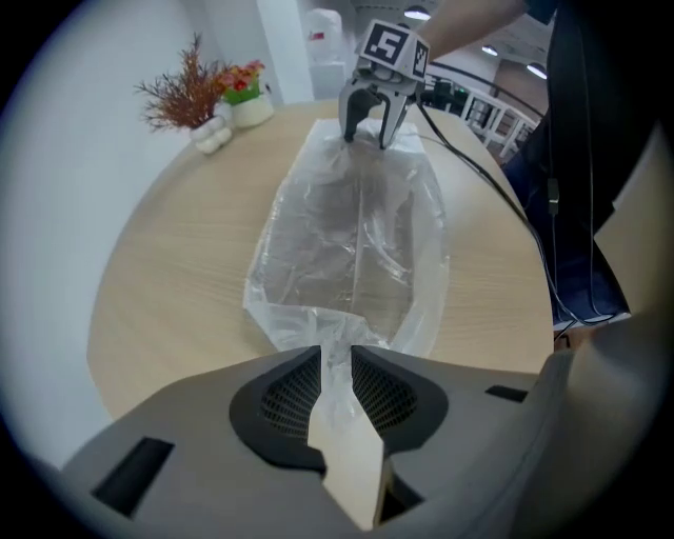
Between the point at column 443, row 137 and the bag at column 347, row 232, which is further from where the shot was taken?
point at column 443, row 137
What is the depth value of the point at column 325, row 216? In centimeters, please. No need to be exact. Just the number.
18
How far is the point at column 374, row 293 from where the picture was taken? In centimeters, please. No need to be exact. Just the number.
14
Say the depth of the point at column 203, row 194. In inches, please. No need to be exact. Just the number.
9
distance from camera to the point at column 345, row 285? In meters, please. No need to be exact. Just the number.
0.15
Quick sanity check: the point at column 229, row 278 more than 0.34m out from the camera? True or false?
false
